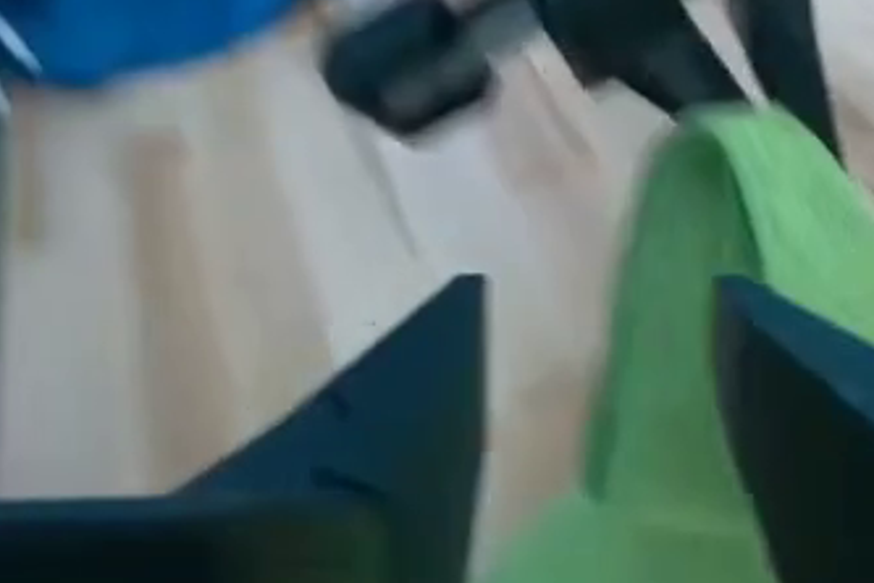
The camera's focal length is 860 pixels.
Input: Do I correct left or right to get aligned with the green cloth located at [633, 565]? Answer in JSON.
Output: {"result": "right"}
